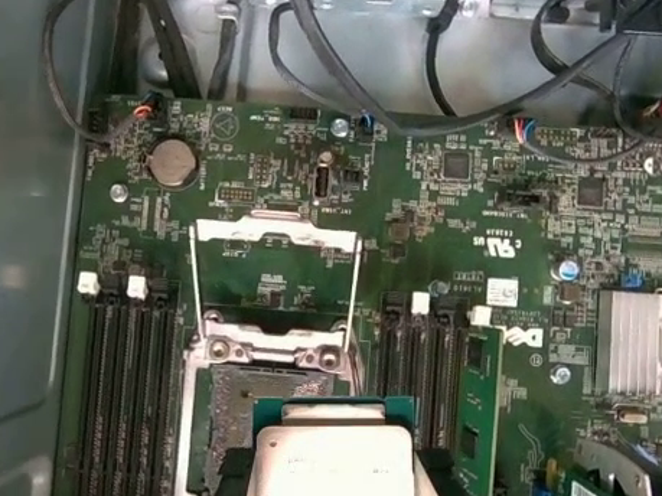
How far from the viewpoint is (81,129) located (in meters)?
0.224

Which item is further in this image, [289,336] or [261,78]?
[261,78]

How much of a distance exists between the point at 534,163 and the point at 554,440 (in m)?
0.118

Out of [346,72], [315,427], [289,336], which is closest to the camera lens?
[315,427]

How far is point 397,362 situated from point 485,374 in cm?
3.8

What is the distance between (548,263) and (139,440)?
189mm

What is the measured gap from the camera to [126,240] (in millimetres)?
245

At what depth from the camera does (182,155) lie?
24.2 cm

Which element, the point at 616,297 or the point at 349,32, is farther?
the point at 349,32

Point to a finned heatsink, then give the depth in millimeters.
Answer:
(659, 345), 238 millimeters

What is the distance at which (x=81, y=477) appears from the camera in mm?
236

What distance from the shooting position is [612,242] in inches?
9.82

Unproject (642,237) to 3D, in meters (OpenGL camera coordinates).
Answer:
(0.133, 0.005, -0.250)

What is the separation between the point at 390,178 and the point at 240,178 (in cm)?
6.5

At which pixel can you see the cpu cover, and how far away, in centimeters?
[279,235], 24.5 centimeters

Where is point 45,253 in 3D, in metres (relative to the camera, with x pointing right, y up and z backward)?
(-0.114, -0.002, -0.223)

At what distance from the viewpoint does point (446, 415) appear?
0.238 m

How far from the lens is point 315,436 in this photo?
0.503 feet

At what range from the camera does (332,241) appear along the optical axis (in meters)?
0.245
